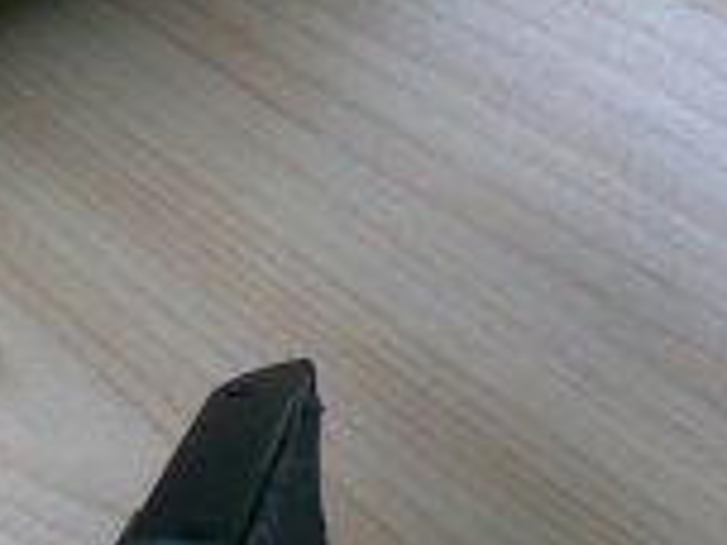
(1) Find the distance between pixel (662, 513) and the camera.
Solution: 147 millimeters
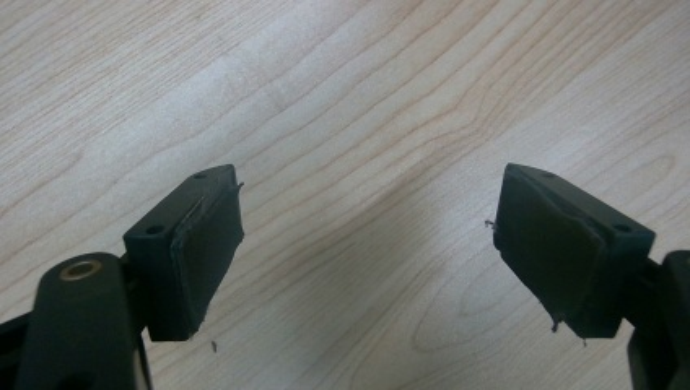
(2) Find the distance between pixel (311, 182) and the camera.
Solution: 133 millimeters
